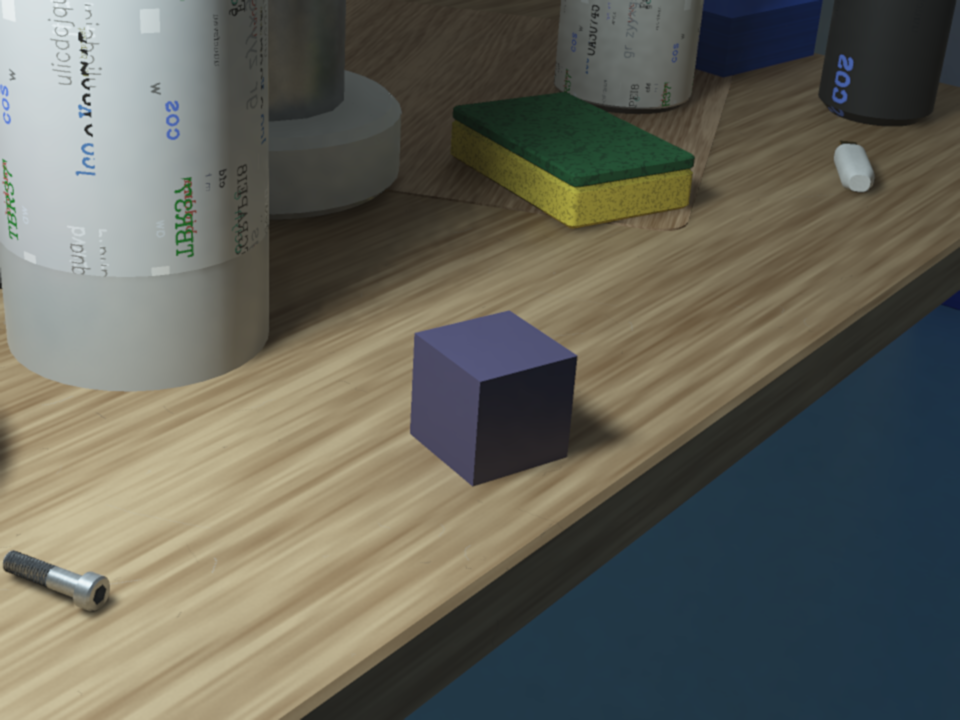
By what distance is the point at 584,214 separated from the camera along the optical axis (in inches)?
23.82

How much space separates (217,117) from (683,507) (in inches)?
70.80

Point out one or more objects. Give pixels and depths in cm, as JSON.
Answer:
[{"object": "block", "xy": [755, 34], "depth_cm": 83.4}, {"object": "plug", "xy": [853, 167], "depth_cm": 66.8}]

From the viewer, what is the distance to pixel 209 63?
427mm

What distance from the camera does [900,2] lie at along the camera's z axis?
73.2 cm

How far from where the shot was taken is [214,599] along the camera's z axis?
14.55 inches

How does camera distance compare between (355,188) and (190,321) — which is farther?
(355,188)

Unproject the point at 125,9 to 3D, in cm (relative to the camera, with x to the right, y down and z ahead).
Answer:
(-10.0, -9.9, 40.8)

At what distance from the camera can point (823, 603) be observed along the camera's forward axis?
6.479ft

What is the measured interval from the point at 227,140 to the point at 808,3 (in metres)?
0.519

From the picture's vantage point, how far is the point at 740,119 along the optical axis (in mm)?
763

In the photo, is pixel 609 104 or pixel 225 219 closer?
pixel 225 219

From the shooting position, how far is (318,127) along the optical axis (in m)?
0.596

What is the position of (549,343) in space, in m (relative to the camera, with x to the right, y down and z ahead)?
(0.021, -0.005, 0.433)

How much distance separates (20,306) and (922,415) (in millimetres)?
2208

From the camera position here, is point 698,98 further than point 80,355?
Yes

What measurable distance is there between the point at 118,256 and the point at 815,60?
1.832 feet

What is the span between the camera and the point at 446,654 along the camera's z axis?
0.380 metres
